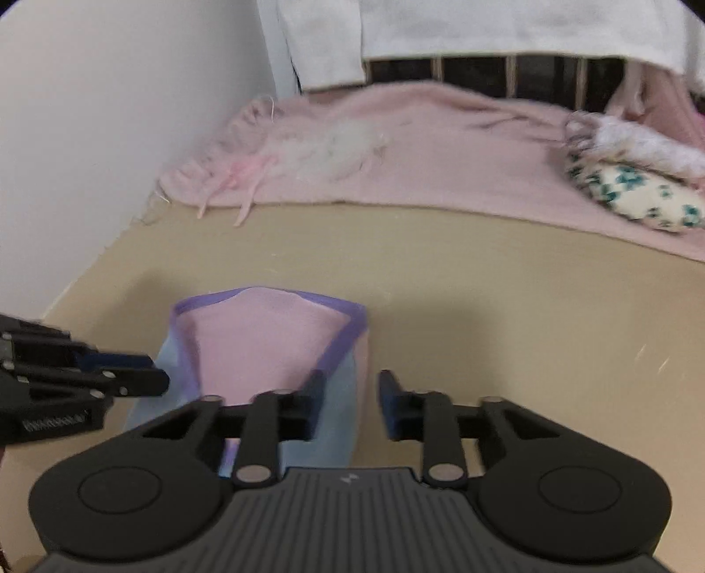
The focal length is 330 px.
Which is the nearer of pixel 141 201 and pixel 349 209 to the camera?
pixel 349 209

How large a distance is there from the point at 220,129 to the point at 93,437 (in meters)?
0.58

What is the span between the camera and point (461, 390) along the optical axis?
0.576ft

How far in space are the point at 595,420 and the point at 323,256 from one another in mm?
239

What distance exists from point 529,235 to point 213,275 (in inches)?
11.49

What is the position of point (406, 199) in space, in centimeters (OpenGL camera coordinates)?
(5.3, 10.0, -31.5)

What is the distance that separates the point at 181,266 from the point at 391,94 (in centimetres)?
41.1

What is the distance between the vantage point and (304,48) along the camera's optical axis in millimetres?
430

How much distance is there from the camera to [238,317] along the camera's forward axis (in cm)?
24.3

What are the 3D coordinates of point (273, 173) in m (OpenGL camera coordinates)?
(-0.102, 0.162, -0.393)

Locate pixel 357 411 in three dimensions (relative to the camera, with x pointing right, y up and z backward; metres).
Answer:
(0.002, -0.062, -0.177)

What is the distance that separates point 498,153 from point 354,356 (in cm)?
32.6

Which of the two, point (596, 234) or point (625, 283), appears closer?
point (625, 283)

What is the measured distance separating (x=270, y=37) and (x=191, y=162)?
1.326 feet

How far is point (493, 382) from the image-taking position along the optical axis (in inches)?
6.91

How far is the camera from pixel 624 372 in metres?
0.16

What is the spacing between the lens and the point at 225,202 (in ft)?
1.24

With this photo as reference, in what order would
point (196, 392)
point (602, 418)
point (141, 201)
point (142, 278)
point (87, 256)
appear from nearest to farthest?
point (602, 418) → point (196, 392) → point (142, 278) → point (87, 256) → point (141, 201)

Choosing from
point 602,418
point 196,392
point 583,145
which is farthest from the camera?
point 583,145

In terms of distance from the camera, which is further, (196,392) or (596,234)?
(596,234)

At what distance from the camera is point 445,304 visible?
223 mm

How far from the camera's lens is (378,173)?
1.129 feet

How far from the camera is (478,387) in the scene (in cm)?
17.5
